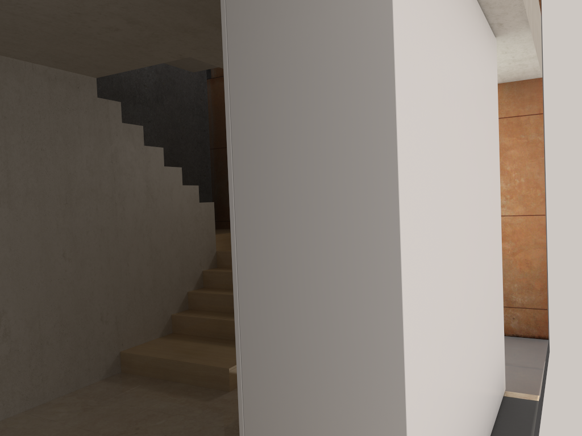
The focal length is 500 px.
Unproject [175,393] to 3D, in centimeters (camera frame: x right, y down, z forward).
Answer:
(-87, 132, 380)

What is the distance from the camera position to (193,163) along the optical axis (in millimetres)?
6456

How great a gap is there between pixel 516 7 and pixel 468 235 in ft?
4.92

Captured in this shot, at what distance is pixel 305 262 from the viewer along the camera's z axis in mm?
1609

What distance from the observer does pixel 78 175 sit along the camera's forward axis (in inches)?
158

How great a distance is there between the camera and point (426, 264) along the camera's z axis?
5.60 ft

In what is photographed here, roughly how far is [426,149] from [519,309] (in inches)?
153

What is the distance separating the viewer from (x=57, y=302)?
12.5 feet

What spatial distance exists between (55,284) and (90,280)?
1.05 feet

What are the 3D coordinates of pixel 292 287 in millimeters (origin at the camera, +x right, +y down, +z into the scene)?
(5, 226, 1636)

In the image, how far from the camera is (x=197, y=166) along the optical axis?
21.4 feet

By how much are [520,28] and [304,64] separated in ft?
7.94

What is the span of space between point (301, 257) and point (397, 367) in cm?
44

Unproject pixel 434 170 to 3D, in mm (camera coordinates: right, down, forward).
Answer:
(522, -173, 1832)

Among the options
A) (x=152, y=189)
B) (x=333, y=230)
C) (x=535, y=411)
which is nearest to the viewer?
(x=333, y=230)

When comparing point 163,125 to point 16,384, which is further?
point 163,125

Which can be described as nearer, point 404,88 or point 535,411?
point 404,88

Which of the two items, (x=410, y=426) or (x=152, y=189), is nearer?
(x=410, y=426)

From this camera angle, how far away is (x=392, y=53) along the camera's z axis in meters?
1.44

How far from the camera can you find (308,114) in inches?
62.1

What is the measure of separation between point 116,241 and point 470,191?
3030mm

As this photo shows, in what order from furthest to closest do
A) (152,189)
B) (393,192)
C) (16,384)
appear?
(152,189)
(16,384)
(393,192)

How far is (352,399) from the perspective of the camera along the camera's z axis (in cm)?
155
